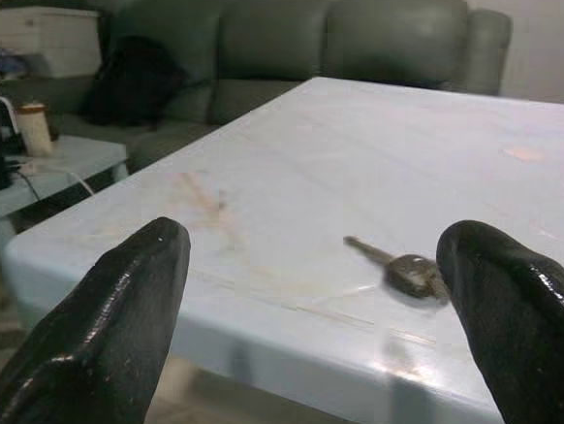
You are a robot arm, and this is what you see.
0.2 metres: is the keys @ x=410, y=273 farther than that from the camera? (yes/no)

yes

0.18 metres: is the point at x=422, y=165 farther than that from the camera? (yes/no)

yes

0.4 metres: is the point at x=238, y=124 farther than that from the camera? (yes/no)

yes

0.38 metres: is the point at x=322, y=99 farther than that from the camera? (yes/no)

yes

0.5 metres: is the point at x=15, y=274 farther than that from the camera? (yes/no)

no

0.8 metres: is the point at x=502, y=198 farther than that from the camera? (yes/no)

no

